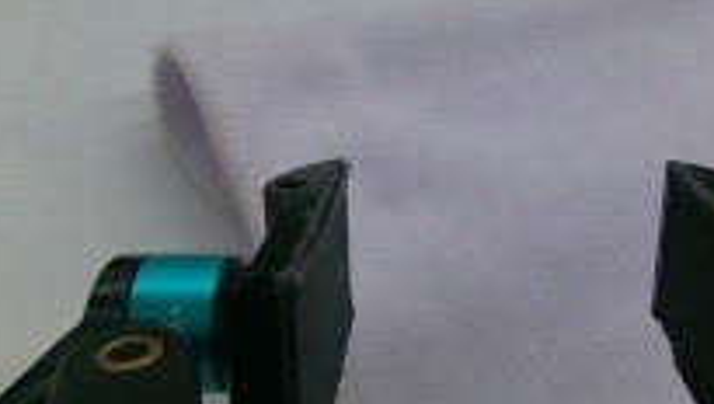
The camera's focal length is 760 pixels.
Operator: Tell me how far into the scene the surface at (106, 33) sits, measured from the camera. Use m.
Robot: 0.194 m
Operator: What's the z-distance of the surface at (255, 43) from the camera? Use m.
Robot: 0.179 m
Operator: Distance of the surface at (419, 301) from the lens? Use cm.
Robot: 15.4 cm
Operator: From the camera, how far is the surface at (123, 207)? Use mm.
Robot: 161 mm
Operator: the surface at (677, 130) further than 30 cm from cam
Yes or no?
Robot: No
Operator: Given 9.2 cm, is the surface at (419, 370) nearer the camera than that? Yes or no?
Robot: No
